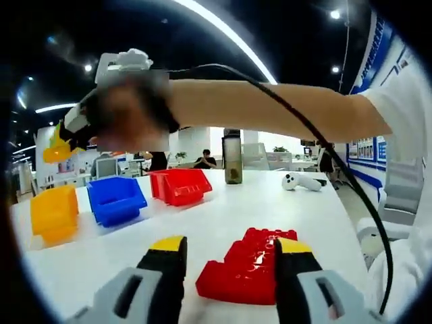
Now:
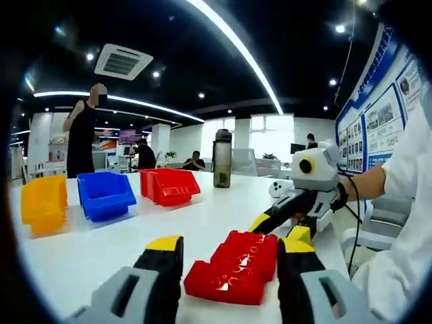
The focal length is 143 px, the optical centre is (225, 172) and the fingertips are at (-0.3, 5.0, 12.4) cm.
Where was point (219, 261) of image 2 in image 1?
[233, 260]
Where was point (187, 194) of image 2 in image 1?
[199, 192]
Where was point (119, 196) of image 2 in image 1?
[129, 200]
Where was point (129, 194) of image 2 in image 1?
[140, 197]
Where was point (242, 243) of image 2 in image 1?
[258, 240]
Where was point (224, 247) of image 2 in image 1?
[238, 245]
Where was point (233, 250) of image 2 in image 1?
[248, 248]
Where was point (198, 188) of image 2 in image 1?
[210, 186]
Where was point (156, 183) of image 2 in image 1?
[167, 184]
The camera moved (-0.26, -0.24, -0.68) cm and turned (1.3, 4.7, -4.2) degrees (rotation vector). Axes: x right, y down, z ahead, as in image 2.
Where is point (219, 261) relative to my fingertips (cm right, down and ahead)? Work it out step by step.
In image 1: (233, 260)
Lens distortion: too large to triangulate
Estimated depth ≈ 11.3 cm
Right of the camera ≈ -0.5 cm
Down from the camera ≈ 8.2 cm
Offset = (right, down, depth) − fingertips = (-0.5, 8.2, 11.3) − (-0.3, 5.0, 12.4) = (-0.2, 3.2, -1.1) cm
Would closing now pinch that exact spot? no
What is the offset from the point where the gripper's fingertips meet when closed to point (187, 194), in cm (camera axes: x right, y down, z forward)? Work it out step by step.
In image 1: (199, 192)
Lens distortion: small
Without the rotation = (199, 192) rotated by (-1.3, -4.7, 4.2) degrees = (185, 193)
Shift in x = 185 − 187 = -2 px, too small to triangulate
Estimated depth ≈ 34.9 cm
Right of the camera = (x − centre x) × depth / focal length = (187 − 225) × 34.9 / 143 = -9.3 cm
Down from the camera = (y − centre y) × depth / focal length = (194 − 172) × 34.9 / 143 = 5.4 cm
Offset = (right, down, depth) − fingertips = (-9.3, 5.4, 34.9) − (-0.3, 5.0, 12.4) = (-9.0, 0.4, 22.5) cm
Would closing now pinch that exact spot? no
